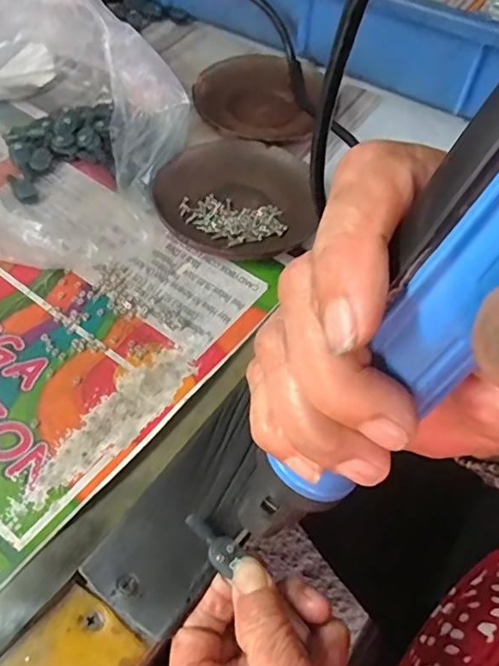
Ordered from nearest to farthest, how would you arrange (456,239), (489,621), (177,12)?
(456,239) < (489,621) < (177,12)

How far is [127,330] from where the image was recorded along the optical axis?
319 millimetres

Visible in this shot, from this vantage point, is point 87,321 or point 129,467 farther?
point 87,321

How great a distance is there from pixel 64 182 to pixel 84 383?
17.4cm

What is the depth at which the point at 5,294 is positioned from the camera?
1.086ft

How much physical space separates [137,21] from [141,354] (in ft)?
1.237

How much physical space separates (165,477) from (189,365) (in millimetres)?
70

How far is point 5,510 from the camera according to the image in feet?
0.820

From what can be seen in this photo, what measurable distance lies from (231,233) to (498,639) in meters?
0.283

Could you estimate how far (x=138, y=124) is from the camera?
400mm

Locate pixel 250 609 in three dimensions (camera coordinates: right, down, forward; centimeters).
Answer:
(0.0, 11.1, 21.1)

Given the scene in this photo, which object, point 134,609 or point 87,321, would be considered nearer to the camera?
point 134,609

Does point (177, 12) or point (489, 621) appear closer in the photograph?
point (489, 621)

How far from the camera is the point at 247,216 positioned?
37.0 centimetres

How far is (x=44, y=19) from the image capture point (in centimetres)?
38.7

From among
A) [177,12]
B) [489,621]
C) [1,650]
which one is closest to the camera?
[1,650]

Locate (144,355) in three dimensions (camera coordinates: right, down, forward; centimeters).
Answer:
(-6.1, 1.3, 31.0)

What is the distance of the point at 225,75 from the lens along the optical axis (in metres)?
0.452

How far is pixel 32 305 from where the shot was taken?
327 millimetres

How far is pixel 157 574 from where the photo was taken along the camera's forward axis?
0.235 metres

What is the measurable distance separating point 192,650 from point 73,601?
2.33 inches

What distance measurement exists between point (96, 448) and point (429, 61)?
394mm

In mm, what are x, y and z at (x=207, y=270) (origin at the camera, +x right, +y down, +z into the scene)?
(-28, -40, 352)
